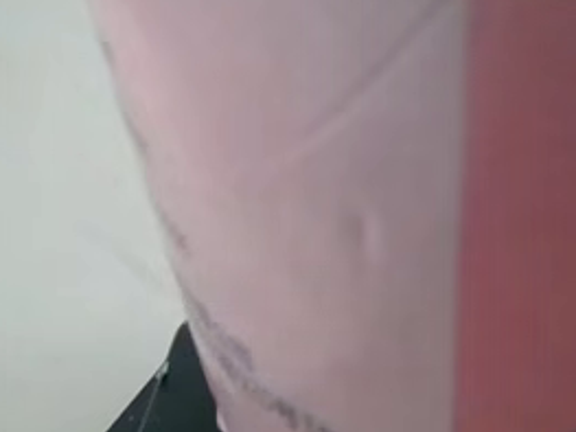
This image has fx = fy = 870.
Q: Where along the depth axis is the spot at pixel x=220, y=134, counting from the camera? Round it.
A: Roughly 2 inches.
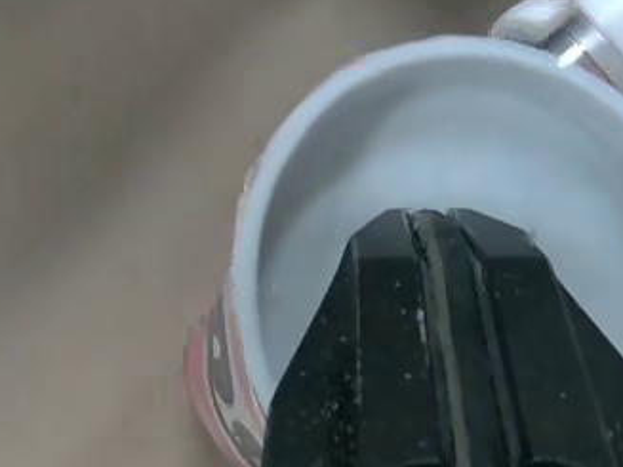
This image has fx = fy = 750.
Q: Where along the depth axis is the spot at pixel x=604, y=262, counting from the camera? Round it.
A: Roughly 4 inches.
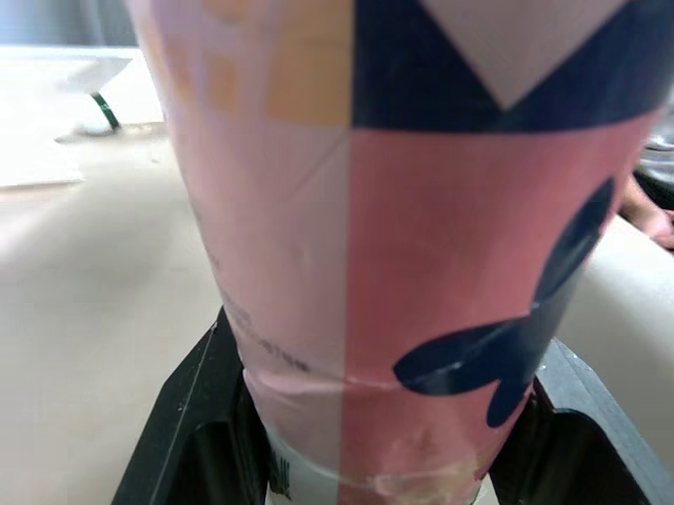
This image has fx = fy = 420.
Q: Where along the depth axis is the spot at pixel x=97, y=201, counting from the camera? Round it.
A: Roughly 8 inches.
